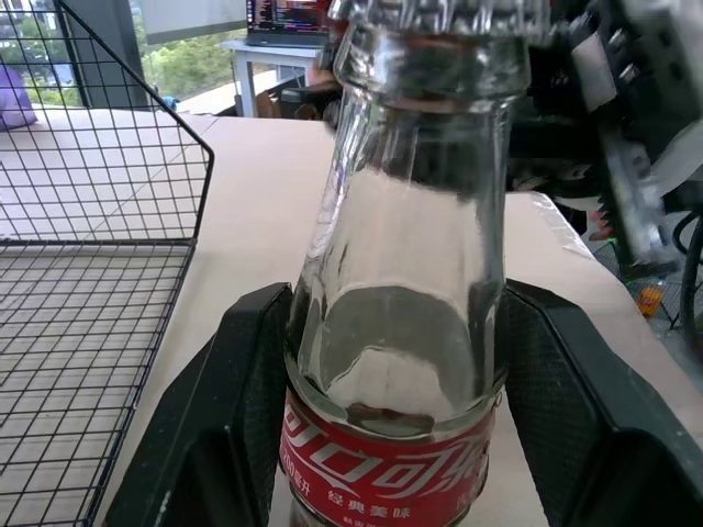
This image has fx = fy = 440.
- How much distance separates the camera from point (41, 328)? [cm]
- The camera is 23.5 centimeters from point (41, 328).
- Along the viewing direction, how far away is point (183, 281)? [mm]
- Around 275 millimeters.
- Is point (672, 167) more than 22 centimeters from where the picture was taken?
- No
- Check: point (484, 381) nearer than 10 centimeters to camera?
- Yes
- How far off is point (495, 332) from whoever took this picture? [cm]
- Its depth is about 8.0 centimeters.
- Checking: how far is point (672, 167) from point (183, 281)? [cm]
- My estimate is 25.4 centimeters.
